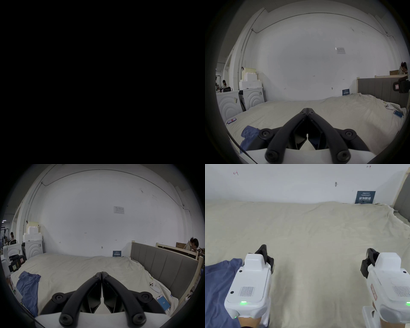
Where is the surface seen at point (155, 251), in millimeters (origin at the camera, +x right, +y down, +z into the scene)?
(550, 50, 469)

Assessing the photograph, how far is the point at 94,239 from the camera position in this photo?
3.860 ft

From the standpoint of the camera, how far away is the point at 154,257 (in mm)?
474

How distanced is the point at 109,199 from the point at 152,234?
4.251 feet

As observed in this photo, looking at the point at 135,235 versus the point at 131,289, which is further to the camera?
the point at 135,235

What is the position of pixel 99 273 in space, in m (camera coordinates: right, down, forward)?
(-0.006, 0.048, 0.100)

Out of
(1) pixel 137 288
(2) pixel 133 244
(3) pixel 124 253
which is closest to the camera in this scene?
(1) pixel 137 288

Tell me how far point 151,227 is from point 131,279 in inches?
54.24

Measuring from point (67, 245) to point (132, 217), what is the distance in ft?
5.095

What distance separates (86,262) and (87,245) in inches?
16.93

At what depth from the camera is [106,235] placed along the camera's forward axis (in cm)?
116.9

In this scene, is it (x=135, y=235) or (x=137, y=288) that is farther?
(x=135, y=235)

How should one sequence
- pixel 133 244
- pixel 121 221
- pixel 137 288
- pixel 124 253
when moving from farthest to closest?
pixel 124 253 → pixel 121 221 → pixel 133 244 → pixel 137 288

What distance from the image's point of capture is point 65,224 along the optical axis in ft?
3.683

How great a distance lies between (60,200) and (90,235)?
1.305 m

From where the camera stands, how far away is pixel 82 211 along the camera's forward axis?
1088 millimetres

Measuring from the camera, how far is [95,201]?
1.054 m

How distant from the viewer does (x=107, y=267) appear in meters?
0.720

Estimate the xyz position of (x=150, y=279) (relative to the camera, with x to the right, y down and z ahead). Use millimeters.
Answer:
(455, 316, 400)

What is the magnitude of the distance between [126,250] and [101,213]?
0.924 meters

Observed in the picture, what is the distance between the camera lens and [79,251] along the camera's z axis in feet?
3.964

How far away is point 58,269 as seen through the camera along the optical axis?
0.557 m

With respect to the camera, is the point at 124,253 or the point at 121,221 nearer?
the point at 121,221
